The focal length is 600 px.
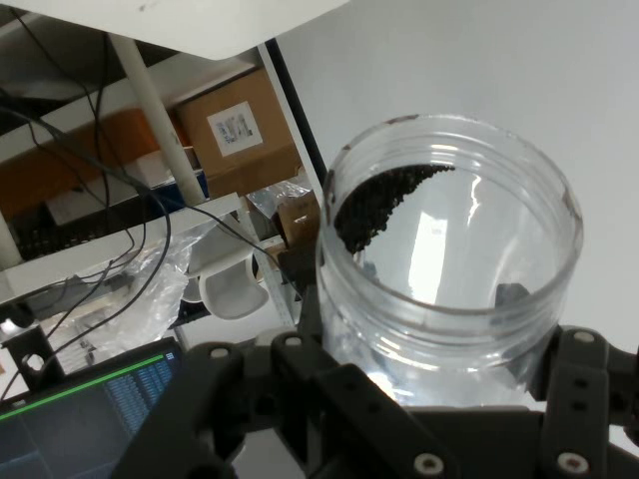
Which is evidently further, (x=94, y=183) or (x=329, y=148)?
(x=94, y=183)

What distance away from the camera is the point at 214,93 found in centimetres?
132.3

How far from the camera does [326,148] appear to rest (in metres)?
1.084

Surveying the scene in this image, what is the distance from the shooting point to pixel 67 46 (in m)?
1.355

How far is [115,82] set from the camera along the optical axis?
1.255 m

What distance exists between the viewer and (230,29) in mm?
671

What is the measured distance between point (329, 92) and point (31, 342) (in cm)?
66.7

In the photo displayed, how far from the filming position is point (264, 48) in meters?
0.996

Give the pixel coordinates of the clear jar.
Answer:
[449, 259]

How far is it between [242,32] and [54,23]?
72.0 cm

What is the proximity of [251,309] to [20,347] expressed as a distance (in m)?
1.390

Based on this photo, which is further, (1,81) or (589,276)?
(1,81)

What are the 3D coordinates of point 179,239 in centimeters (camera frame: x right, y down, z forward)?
(-41.3, 0.2, 176.6)

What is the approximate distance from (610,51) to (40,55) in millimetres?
1145

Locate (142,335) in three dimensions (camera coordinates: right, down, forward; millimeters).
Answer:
(-543, 298, 1851)

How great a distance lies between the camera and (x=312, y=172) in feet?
3.320

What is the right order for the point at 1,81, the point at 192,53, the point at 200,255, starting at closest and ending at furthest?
the point at 192,53
the point at 1,81
the point at 200,255

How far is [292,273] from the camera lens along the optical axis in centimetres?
177.4
